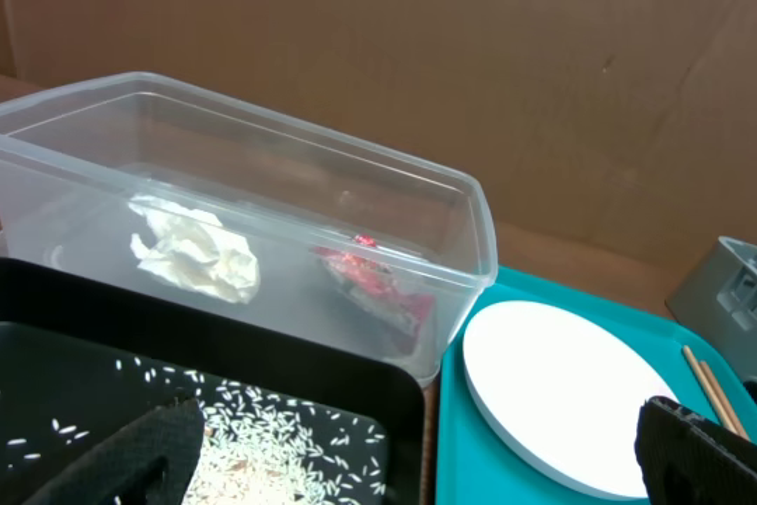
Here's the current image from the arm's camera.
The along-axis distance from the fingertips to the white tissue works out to 17.4 cm.
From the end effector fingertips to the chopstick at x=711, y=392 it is 44.4 cm.
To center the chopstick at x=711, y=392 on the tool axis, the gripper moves 27.5 cm right and 23.4 cm down.
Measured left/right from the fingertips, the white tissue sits 13.3 cm left.
